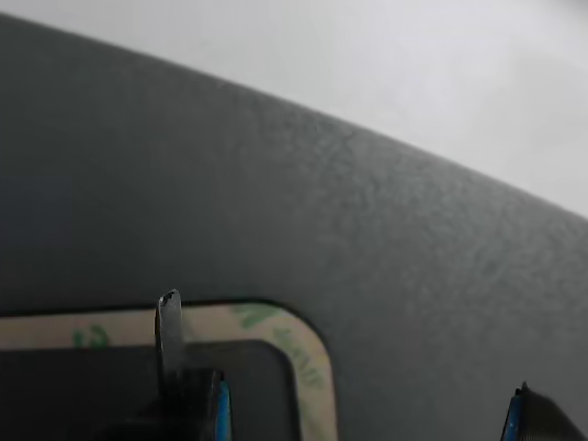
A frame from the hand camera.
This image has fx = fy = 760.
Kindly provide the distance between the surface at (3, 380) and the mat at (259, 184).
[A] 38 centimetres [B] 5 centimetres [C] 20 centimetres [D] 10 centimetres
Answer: [D]
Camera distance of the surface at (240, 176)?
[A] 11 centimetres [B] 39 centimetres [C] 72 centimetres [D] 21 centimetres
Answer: [D]
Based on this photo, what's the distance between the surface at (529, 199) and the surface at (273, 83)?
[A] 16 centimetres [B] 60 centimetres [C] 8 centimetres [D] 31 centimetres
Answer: [C]
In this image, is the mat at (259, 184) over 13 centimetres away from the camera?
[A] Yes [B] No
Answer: [A]
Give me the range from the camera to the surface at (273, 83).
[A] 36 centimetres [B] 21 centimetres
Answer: [B]
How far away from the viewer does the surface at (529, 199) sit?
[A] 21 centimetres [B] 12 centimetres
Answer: [A]
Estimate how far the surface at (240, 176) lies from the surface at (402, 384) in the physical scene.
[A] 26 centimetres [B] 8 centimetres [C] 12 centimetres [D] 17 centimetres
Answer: [B]
